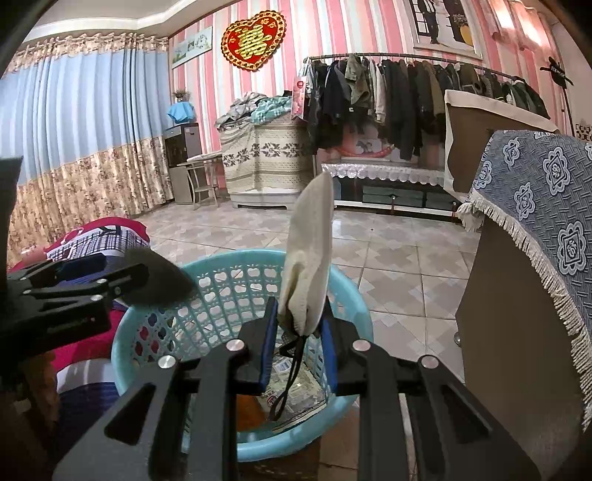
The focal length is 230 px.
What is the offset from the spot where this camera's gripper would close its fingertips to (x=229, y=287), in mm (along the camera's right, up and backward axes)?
(-94, -26, -176)

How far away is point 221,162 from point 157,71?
1.810m

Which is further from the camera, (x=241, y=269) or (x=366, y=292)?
(x=366, y=292)

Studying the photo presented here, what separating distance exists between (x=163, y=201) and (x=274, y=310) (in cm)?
315.1

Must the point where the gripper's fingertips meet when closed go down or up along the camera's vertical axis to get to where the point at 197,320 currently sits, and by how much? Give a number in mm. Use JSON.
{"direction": "down", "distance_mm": 72}

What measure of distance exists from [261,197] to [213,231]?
0.553 metres

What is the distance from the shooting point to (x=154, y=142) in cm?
233.0

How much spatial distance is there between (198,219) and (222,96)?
1487 mm

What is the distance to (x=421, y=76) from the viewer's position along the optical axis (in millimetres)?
1100

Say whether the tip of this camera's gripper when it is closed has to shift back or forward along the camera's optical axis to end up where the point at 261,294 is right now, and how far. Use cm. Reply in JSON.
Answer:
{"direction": "forward", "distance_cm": 18.6}

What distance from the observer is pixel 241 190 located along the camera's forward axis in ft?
6.783

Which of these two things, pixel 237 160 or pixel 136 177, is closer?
pixel 237 160

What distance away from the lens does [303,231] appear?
0.105 meters

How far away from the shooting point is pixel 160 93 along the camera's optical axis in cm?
219.0

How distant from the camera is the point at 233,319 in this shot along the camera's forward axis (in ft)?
1.055

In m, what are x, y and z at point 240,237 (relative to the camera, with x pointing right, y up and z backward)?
(-0.395, 0.038, -1.566)

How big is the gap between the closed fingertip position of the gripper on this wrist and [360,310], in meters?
0.081

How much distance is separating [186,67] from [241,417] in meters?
3.475

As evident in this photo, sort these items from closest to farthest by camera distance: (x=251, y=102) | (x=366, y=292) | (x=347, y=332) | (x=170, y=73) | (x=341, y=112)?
(x=347, y=332) < (x=366, y=292) < (x=341, y=112) < (x=251, y=102) < (x=170, y=73)

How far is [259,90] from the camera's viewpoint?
6.595ft

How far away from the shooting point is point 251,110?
1.718 meters

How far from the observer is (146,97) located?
6.607 feet

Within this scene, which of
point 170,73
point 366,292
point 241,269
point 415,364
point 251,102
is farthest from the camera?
point 170,73

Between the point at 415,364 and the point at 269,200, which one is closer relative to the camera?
the point at 415,364

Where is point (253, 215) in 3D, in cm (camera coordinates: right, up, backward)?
(-37.9, 24.0, -195.8)

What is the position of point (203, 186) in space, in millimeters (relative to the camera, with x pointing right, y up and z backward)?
(-1127, 680, -2538)

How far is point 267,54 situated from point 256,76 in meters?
0.280
